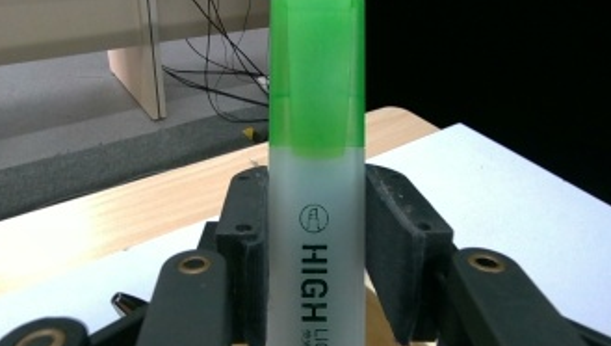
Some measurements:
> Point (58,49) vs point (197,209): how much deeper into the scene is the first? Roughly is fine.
93 centimetres
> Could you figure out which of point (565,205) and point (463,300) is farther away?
point (565,205)
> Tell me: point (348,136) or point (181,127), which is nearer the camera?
point (348,136)
